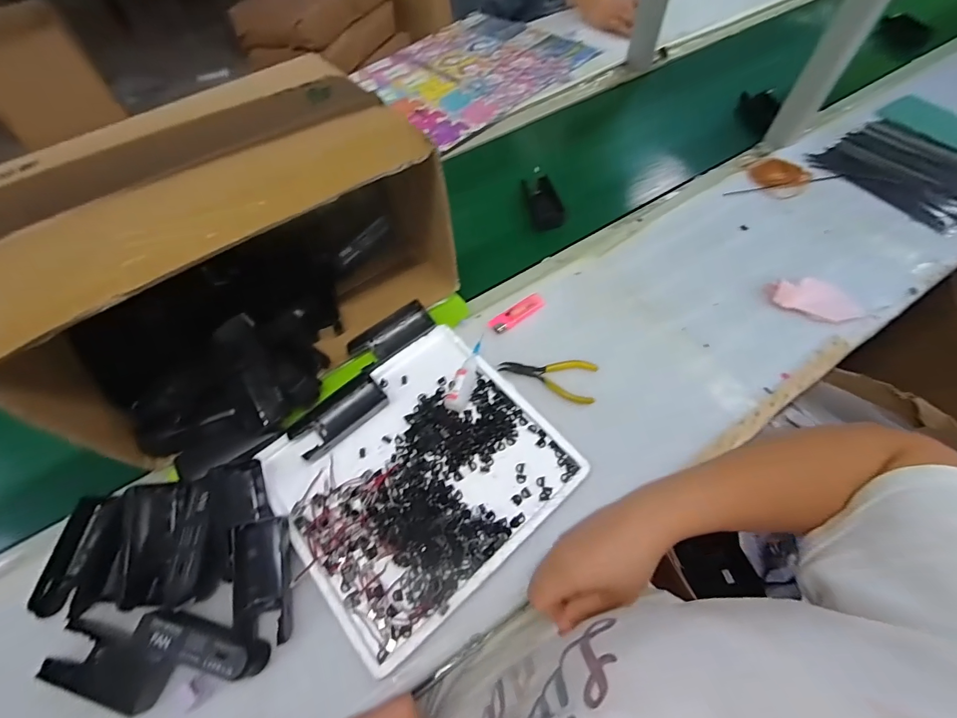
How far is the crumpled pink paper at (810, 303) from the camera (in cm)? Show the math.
Edges: (771, 285), (864, 314)
Actual size ≈ 12.7 cm
Size in the image = sqrt((864 - 771)^2 + (314 - 285)^2) = 97 px
Focal length ≈ 410 px
Depth = focal length * actual size / size in the image = 410 * 12.7 / 97 = 53.7 cm
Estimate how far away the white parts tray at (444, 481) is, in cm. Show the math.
Edges: (512, 386), (314, 584)
Actual size ≈ 29.6 cm
Size in the image = sqrt((512 - 314)^2 + (584 - 386)^2) = 280 px
Depth = focal length * actual size / size in the image = 410 * 29.6 / 280 = 43.3 cm
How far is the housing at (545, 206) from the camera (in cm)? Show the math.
Edges: (537, 177), (553, 229)
Actual size ≈ 9.0 cm
Size in the image = sqrt((553 - 537)^2 + (229 - 177)^2) = 54 px
Depth = focal length * actual size / size in the image = 410 * 9.0 / 54 = 68.3 cm
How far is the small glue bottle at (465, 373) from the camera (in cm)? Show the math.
Edges: (480, 339), (450, 410)
Actual size ≈ 9.1 cm
Size in the image = sqrt((480 - 450)^2 + (410 - 339)^2) = 77 px
Depth = focal length * actual size / size in the image = 410 * 9.1 / 77 = 48.5 cm
